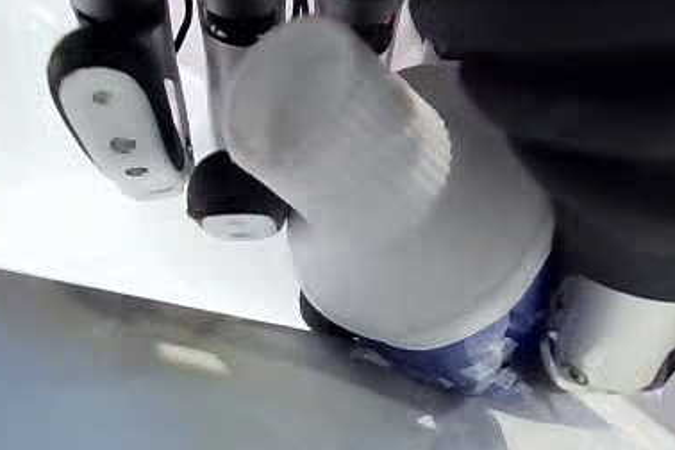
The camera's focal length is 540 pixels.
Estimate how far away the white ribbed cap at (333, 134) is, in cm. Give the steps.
Real span ≈ 3.6 cm
Endpoints: (249, 54), (423, 219)
Span in the image = √((423 - 249)² + (219 - 54)²) = 240 px
Distance from the camera = focal length · real span / span in the image = 540 · 3.6 / 240 = 8.1 cm
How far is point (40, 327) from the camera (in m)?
0.063
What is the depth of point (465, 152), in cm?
8.6
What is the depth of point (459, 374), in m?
0.102
